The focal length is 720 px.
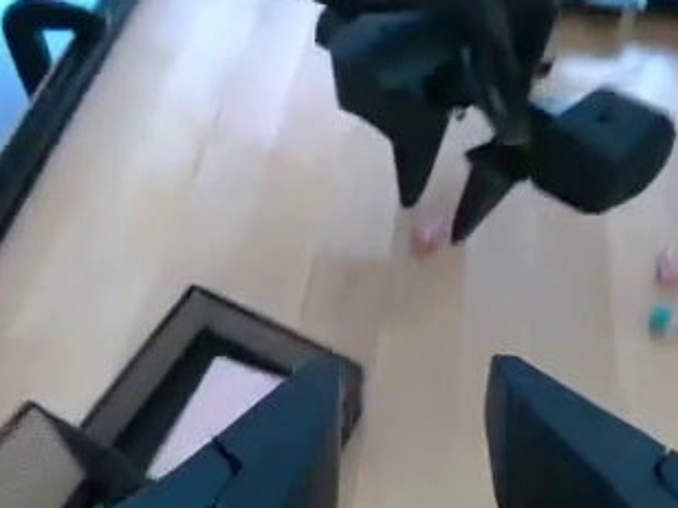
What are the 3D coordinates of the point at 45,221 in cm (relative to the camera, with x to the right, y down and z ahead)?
(-18.7, -2.1, 45.3)

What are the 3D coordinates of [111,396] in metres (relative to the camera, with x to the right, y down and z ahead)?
(-0.109, 0.069, 0.340)

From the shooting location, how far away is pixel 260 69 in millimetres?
551

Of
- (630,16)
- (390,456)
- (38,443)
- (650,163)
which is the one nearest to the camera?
(38,443)

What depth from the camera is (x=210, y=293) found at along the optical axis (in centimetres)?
37.2

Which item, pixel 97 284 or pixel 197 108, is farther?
pixel 197 108

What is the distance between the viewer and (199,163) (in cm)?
48.9

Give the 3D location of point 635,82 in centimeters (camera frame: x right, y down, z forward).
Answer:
(23.4, -13.5, 56.3)

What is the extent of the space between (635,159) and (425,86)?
94 millimetres

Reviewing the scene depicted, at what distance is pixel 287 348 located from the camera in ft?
1.226

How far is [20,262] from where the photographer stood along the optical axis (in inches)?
17.02

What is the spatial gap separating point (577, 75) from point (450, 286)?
0.238 m

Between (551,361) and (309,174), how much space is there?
7.88 inches

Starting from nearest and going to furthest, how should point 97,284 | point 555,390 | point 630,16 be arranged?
point 555,390
point 97,284
point 630,16

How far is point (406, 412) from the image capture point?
0.386 metres

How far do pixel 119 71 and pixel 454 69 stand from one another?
33.3 centimetres

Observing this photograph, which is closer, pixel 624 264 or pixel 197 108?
pixel 624 264

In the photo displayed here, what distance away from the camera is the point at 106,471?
0.284 meters

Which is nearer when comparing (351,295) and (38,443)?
(38,443)

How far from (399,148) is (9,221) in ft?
0.863

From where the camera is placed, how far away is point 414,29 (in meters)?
0.299

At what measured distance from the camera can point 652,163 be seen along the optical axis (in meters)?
0.316

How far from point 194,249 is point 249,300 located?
2.03 inches
